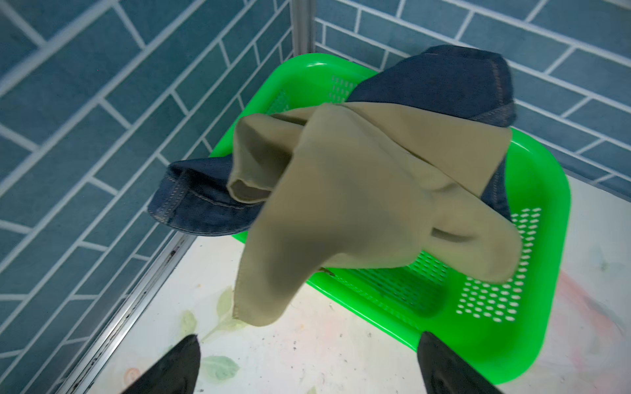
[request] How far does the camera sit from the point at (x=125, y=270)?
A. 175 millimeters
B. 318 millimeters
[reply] B. 318 millimeters
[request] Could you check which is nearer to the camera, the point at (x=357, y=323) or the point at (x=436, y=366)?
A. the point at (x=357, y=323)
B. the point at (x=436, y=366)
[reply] B. the point at (x=436, y=366)
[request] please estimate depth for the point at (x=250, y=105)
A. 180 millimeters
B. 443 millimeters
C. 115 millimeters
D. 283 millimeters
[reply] D. 283 millimeters
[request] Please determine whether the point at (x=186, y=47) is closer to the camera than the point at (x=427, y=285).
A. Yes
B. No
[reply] A. Yes
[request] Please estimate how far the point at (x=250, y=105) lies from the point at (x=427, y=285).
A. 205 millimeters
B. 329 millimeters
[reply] B. 329 millimeters
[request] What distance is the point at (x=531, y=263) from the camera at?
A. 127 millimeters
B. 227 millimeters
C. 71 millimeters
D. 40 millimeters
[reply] B. 227 millimeters
